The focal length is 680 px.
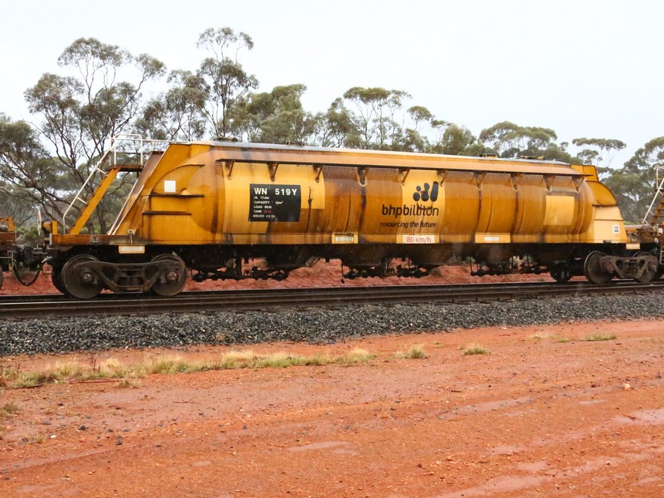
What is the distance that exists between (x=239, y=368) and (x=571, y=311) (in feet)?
28.0

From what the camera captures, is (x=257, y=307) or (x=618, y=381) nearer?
(x=618, y=381)

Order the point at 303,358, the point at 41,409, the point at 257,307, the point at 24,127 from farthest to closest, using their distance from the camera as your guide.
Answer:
the point at 24,127, the point at 257,307, the point at 303,358, the point at 41,409

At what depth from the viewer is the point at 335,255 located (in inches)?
613

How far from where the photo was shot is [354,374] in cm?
906

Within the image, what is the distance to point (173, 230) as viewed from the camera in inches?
545

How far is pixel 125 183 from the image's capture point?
104ft

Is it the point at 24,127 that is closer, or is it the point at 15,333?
the point at 15,333

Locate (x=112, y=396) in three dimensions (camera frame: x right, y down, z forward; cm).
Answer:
(-248, 168, 774)

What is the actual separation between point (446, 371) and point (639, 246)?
495 inches

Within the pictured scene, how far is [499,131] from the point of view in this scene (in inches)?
1995

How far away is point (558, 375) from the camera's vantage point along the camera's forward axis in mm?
8819

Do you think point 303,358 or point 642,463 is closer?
point 642,463

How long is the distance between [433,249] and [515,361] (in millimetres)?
6917

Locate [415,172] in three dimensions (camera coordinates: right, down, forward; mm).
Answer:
(1939, -1786, 15724)

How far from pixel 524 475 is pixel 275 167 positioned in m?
10.1

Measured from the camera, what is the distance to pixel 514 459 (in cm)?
567

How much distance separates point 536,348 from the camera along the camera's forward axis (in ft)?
36.0

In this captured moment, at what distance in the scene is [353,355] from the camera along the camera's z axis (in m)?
10.0

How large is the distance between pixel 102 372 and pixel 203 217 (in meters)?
5.55

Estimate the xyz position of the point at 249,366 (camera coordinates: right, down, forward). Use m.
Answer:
(-1.16, 1.66, 9.57)

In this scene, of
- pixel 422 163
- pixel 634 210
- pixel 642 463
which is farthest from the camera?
pixel 634 210

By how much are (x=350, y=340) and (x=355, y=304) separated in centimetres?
207
